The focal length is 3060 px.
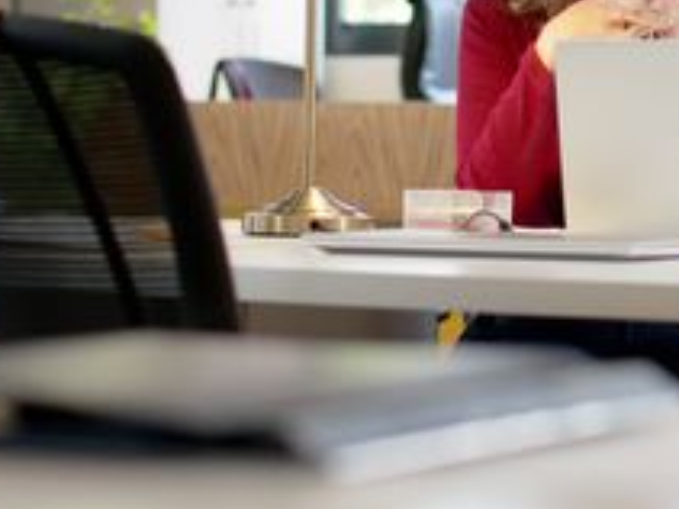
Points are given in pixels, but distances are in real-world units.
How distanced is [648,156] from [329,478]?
201 cm

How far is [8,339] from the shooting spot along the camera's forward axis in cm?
222

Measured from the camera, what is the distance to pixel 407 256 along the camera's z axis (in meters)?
2.66

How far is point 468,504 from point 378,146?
3.75m

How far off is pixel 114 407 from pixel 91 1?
24.8 ft

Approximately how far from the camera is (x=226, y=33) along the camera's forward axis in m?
8.80

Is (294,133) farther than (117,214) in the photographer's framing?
Yes

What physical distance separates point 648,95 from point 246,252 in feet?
1.33

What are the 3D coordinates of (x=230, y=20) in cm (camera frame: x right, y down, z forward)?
(-31, -67, 882)

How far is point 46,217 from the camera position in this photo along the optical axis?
2.15 metres

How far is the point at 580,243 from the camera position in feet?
8.65

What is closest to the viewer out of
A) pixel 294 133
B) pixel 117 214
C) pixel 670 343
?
pixel 117 214

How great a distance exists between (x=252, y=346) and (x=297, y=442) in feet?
0.55

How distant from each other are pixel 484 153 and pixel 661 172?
2.28ft

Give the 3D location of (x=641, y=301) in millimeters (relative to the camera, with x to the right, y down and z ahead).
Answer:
(230, 36, 2322)

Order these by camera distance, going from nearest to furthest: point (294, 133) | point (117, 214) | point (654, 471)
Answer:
point (654, 471)
point (117, 214)
point (294, 133)

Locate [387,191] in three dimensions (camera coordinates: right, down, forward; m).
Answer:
(0.07, -0.09, 4.53)

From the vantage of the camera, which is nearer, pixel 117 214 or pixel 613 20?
pixel 117 214

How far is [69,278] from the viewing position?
2.16 m

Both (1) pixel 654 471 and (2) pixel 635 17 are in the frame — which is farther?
(2) pixel 635 17

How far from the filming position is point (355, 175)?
4.58m

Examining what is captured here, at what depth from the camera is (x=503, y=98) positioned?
3.60m

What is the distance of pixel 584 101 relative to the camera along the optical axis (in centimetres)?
284
